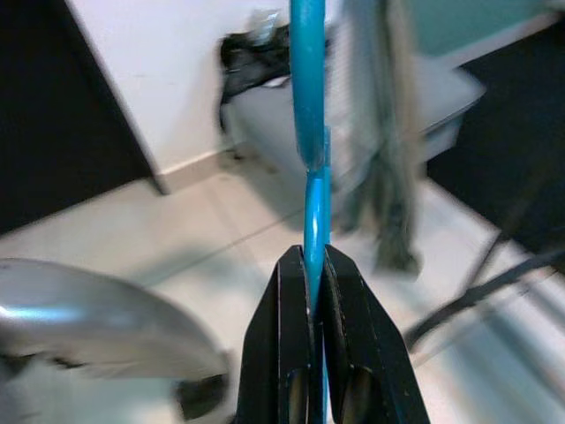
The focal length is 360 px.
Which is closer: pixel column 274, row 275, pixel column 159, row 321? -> Pixel column 274, row 275
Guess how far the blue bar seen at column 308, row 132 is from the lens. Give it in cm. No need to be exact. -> Approximately 8 cm
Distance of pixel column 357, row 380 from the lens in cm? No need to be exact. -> Approximately 7 cm
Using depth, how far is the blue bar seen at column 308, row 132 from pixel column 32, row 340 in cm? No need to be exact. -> Approximately 41 cm
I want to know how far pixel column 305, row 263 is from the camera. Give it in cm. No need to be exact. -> Approximately 9 cm
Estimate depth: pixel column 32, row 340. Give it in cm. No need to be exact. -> Approximately 36 cm
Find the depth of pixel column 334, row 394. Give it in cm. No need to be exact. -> Approximately 7 cm
